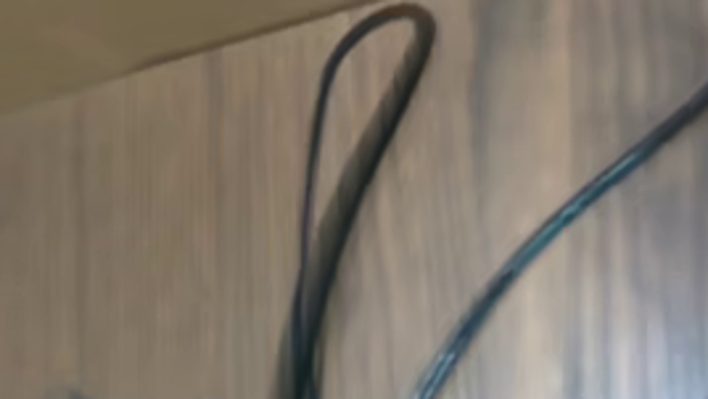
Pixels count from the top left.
Prompt: Let me know the depth of the point at (595, 321). Use inches.
Response: 11.3

Prompt: What's the range from the camera to the point at (685, 268), in inches?
Response: 10.8

Prompt: Work out how far the point at (19, 93) is from the camera's viewpoint. Use inches.
Response: 16.9

Prompt: What's the depth of the point at (291, 281) in this frame, in inches?
Response: 13.6

Prompt: the depth at the point at (500, 40), in inches?
Response: 12.3

Prompt: Please give distance of the point at (685, 268) from the point at (19, 93). Use inches.
Response: 12.7

Prompt: Give me the depth of the point at (405, 128). Use inches.
Response: 12.9

Prompt: Is the point at (223, 107) less than 9.5 inches away from where the picture was taken? (Y/N)
Response: N

